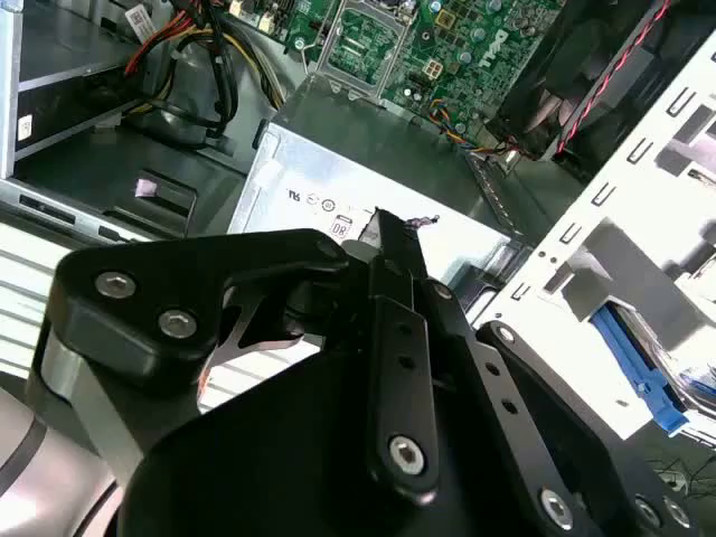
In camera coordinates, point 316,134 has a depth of 213 millimeters.
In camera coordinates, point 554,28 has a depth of 248 millimeters.
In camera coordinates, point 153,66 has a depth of 316 millimeters.
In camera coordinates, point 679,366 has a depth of 337 millimeters.
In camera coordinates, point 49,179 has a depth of 251 millimeters.
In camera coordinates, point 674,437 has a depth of 1684 millimeters.
